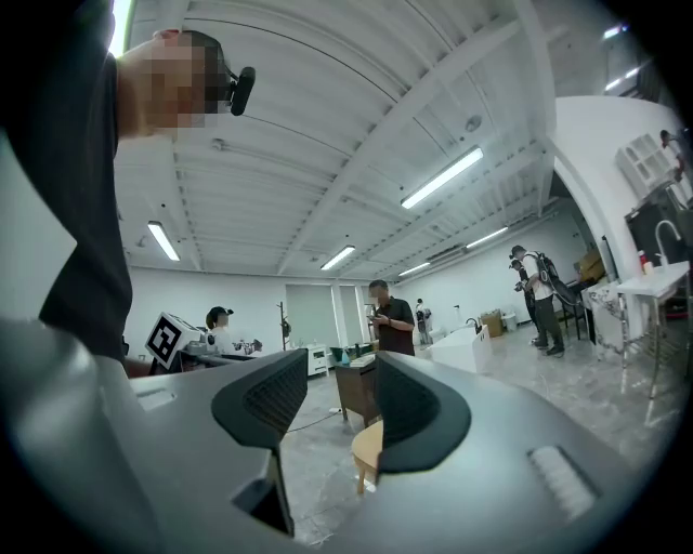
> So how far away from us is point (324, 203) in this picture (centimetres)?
207.2 centimetres
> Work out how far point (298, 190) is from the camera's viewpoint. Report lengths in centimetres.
195.4 centimetres
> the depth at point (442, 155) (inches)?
62.9 inches
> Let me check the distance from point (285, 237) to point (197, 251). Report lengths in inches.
74.7 inches
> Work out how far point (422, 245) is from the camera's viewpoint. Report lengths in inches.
168.2 inches
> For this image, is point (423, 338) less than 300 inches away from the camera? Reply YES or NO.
YES
